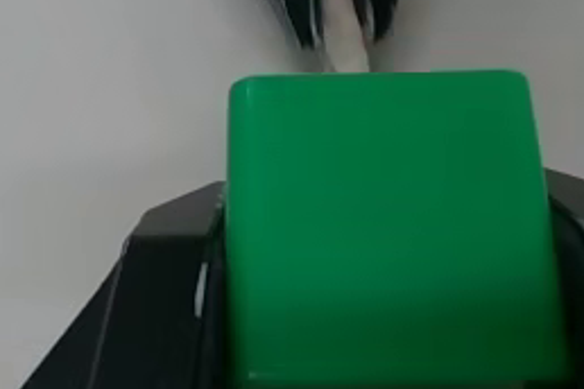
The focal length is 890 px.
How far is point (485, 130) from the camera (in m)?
0.08
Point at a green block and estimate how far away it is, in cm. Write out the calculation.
Location: (388, 222)
Opposite edges: (227, 254), (550, 244)
Span in the image = sqrt((550 - 227)^2 + (254 - 244)^2) = 323 px
Physical span: about 2.7 cm
Distance from the camera = focal length * physical span / span in the image = 890 * 2.7 / 323 = 7.4 cm
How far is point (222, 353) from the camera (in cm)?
7.0
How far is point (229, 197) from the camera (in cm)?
7.7
